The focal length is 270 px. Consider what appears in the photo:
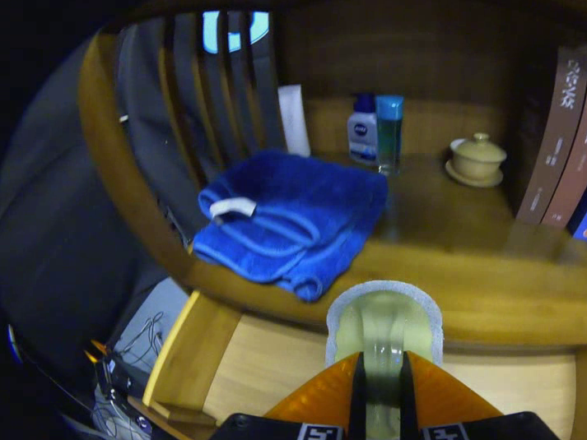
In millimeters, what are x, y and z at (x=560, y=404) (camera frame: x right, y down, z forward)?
(285, 250, 115)

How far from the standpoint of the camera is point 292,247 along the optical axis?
24.8cm

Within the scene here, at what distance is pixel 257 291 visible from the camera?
0.854ft

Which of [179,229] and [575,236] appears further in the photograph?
[179,229]

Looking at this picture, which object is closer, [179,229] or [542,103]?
[542,103]

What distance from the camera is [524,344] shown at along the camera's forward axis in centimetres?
13.3

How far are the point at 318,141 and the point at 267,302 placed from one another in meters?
0.361

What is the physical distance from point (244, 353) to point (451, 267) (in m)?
0.293

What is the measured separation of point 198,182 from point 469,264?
0.323 metres

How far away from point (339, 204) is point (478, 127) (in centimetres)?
28.9

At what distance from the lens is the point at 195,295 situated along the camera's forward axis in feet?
0.985

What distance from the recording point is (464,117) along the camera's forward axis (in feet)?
1.086

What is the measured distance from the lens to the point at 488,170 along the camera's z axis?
287mm

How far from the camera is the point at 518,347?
137 mm

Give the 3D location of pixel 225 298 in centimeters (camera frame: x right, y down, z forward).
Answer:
(-7.7, 9.0, 26.9)

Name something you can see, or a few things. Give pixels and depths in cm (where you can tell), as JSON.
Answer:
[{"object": "pale green sponge", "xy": [384, 327]}, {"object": "tabletop", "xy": [503, 272], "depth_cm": 19.7}, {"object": "open drawer", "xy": [263, 361], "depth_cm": 30.8}, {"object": "towel", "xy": [288, 219], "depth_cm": 25.4}]

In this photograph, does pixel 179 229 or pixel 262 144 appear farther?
pixel 179 229

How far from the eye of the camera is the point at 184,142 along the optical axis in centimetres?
28.2
